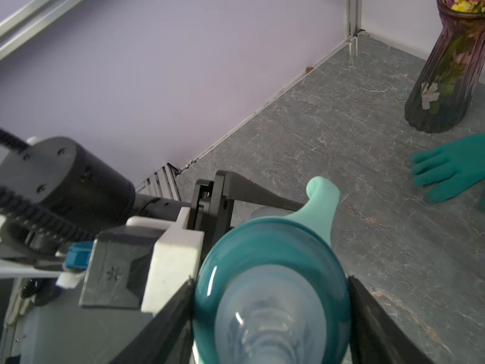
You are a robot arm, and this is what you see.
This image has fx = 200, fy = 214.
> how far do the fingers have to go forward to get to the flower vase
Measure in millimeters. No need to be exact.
Approx. 318mm.
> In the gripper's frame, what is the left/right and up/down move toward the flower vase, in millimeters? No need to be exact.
299mm right and 42mm up, roughly.
